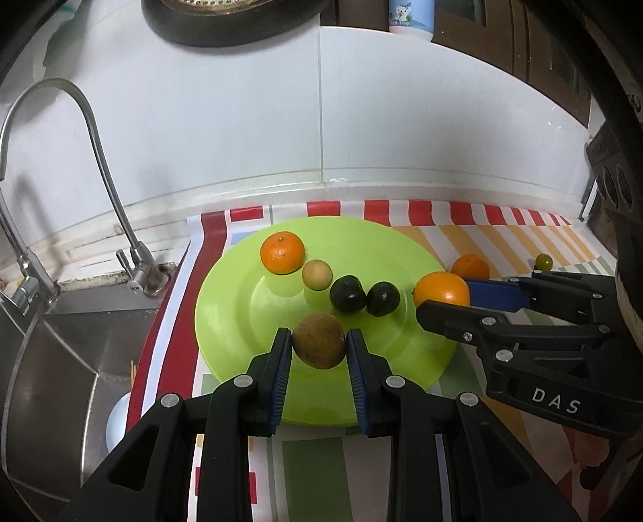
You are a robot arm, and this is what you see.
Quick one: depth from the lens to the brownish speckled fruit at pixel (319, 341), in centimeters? 10.8 centimeters
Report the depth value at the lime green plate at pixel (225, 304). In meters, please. 0.192 meters
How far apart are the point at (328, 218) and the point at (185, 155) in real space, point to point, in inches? 7.6 inches
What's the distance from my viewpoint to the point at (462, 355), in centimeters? 16.4 centimeters
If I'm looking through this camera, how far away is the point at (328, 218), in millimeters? 273 millimeters
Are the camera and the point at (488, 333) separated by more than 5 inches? no
